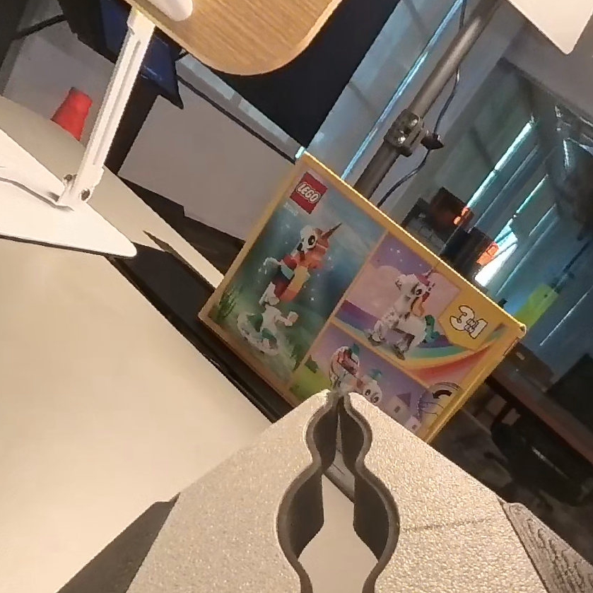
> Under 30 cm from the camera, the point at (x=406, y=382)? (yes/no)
No
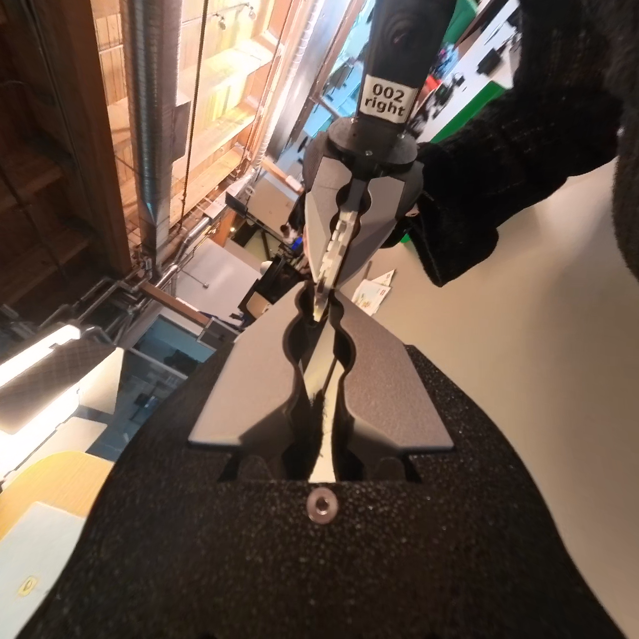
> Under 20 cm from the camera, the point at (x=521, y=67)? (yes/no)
No
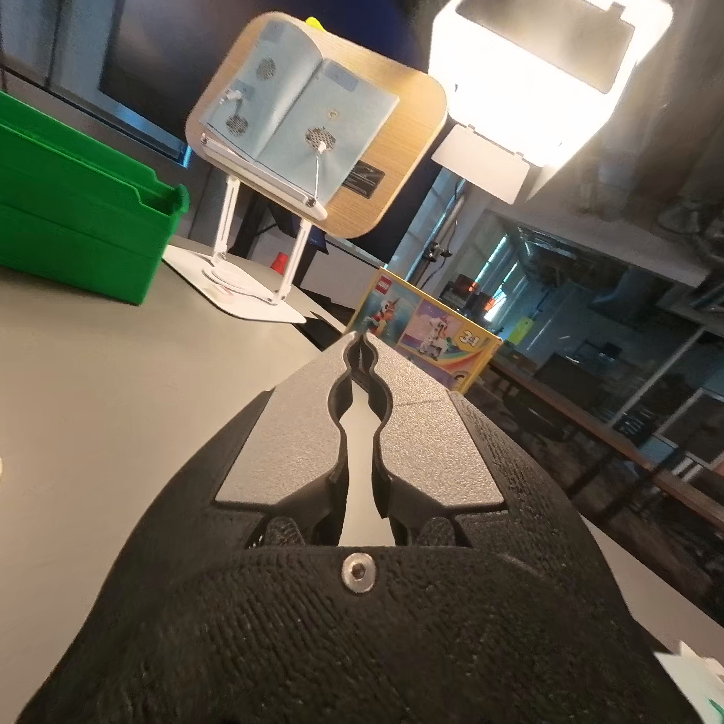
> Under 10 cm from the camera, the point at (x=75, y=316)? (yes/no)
No
